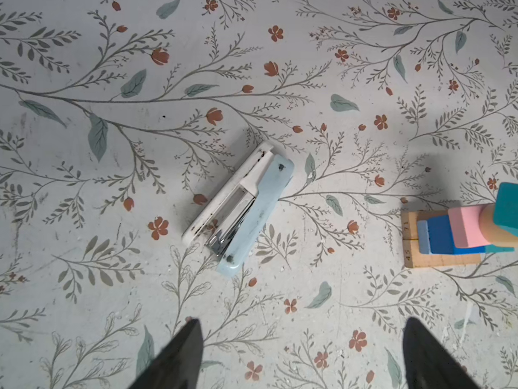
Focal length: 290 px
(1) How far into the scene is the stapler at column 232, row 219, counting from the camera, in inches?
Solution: 9.1 inches.
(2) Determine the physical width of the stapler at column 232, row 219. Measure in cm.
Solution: 4.4 centimetres.
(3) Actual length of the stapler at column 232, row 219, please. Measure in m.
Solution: 0.092 metres.
